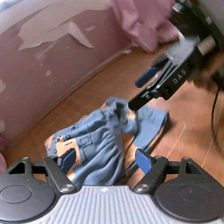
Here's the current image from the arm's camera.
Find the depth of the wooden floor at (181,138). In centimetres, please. Around 19.4 cm
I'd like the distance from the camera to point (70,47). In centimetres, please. Around 55.5 cm
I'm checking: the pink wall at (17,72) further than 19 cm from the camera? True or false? True
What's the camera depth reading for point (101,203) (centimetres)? Around 4.6 cm
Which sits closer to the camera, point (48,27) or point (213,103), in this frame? Point (213,103)
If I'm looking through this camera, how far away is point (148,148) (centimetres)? Around 20.3 cm
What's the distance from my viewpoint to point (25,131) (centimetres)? Around 46.4 cm
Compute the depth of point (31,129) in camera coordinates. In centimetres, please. Around 44.5 cm
